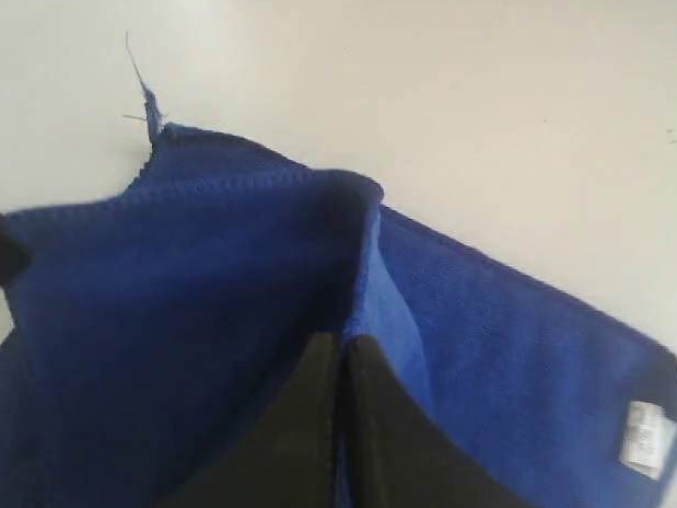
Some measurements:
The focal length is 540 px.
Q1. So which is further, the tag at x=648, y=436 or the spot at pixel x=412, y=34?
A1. spot at pixel x=412, y=34

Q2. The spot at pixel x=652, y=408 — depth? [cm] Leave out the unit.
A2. 23.5

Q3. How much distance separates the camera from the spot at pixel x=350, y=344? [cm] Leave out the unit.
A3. 11.0

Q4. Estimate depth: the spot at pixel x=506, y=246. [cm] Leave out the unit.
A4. 26.4

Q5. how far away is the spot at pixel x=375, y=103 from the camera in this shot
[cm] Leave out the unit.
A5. 29.9

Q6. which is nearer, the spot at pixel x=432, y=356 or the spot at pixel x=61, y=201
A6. spot at pixel x=432, y=356

